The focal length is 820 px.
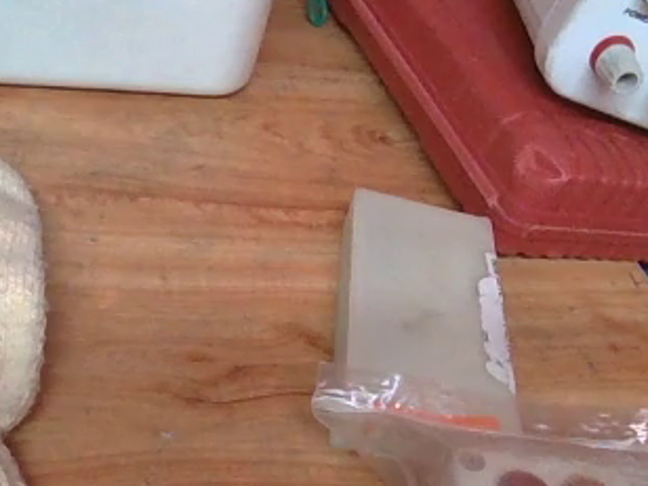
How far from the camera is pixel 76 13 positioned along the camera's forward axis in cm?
28.7

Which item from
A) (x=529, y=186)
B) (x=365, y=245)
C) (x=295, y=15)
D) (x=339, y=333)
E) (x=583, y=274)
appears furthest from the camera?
(x=295, y=15)

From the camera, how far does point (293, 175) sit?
12.07 inches

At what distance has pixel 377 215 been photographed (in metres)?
0.27

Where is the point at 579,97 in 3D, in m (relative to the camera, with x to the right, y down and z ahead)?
(0.087, -0.049, 0.297)

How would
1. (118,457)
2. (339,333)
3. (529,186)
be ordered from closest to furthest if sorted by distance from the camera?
(118,457) → (339,333) → (529,186)

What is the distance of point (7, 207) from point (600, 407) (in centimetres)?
18.7

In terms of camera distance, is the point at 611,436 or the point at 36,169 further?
the point at 36,169

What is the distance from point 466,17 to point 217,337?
0.595ft

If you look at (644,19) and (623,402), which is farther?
(644,19)

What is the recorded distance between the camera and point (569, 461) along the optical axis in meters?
0.18

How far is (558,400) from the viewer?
0.25 meters

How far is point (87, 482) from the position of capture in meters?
0.19

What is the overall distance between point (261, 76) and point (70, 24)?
0.301ft

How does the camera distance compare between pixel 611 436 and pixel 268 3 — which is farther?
pixel 268 3

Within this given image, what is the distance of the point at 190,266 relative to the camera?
0.837ft

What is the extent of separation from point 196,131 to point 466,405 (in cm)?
15.6

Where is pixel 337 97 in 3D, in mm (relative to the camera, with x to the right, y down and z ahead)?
(5, -61, 359)

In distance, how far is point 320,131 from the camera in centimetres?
33.6

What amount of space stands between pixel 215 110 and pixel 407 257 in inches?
4.45

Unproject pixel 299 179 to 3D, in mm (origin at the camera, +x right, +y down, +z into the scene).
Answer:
(-10, -22, 306)

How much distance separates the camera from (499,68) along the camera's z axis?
31.5 centimetres

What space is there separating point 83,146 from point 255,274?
0.08m
